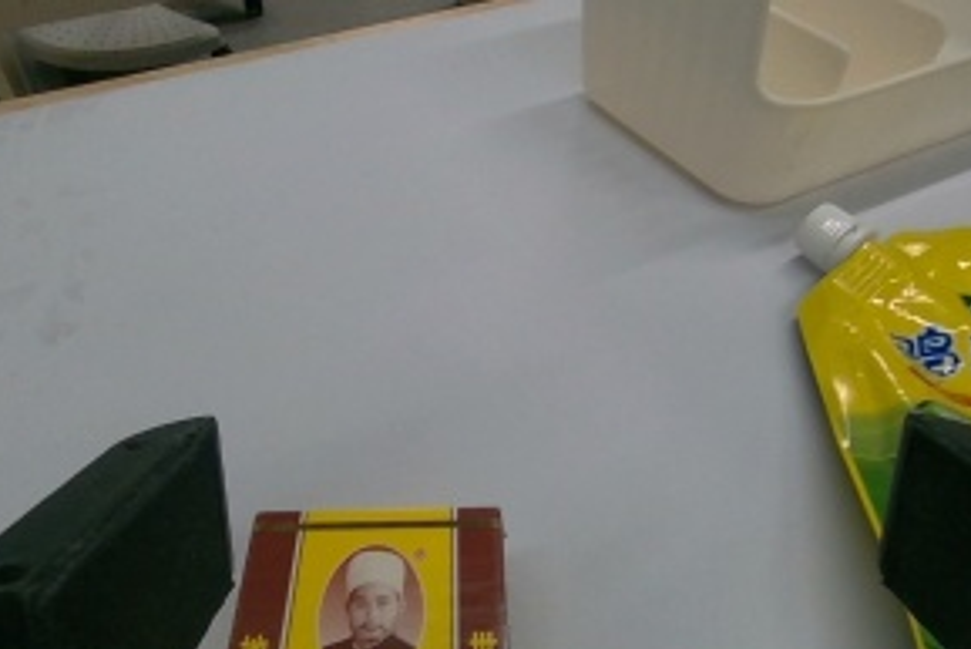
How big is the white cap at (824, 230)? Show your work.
True size ≈ 1.9 cm
Endpoints: (809, 215), (847, 253)
Size in pixels = sqrt((847 - 809)^2 + (253 - 215)^2) = 54 px
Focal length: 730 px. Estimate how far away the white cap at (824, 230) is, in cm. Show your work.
Distance = focal length * true size / size in pixels = 730 * 1.9 / 54 = 25.7 cm
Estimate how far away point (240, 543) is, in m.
0.192
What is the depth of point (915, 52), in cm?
28.5
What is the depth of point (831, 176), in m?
0.293
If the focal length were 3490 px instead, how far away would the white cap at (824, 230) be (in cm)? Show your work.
Distance = focal length * true size / size in pixels = 3490 * 1.9 / 54 = 122.8 cm
